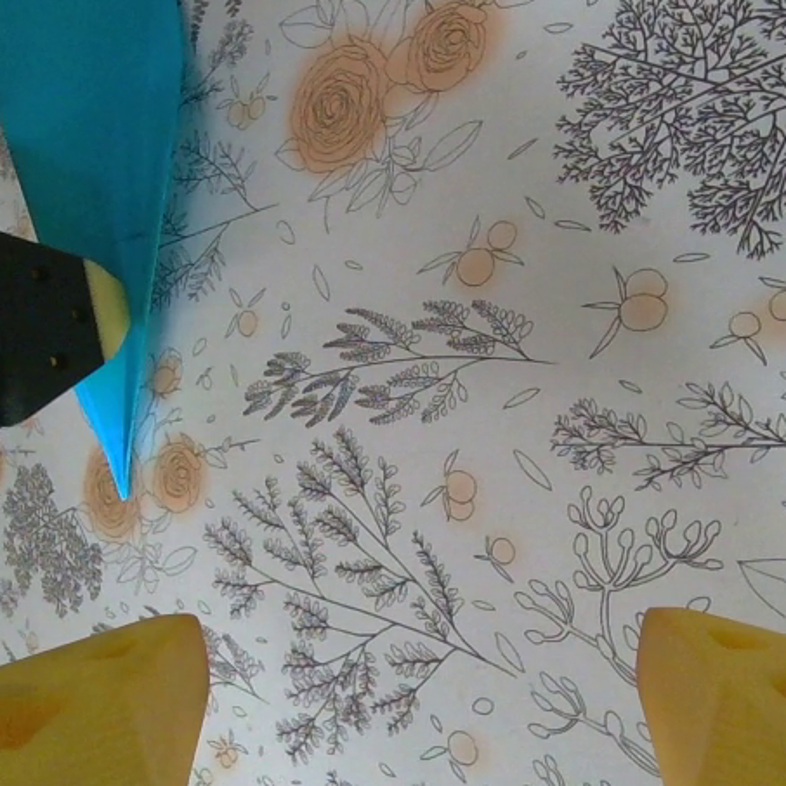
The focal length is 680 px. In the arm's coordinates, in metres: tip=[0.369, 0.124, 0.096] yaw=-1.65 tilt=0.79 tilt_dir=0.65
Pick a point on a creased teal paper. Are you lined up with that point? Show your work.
Creased teal paper: pixel (80, 47)
Where the gripper would land if lowered straight down: (614, 567)
Offset right in the picture ≈ -0.168 m
Offset up in the picture ≈ 0.176 m
Picture right, in the arm's axes = (cos(yaw), sin(yaw)) = (cos(-1.65), sin(-1.65)) = (-0.079, -0.997)
Picture up, in the arm's axes = (-sin(yaw), cos(yaw)) = (0.997, -0.079)
Move = offset right · picture right + offset up · picture up = -0.168 · (-0.079, -0.997) + 0.176 · (0.997, -0.079) = (0.189, 0.154) m
Target = tip + move = (0.369, 0.124) + (0.189, 0.154) = (0.558, 0.278) m
Distance to move = √(0.189² + 0.154²) = 0.244 m
Lined up (within 0.02 m)? 0.244 ≥ 0.02, so no
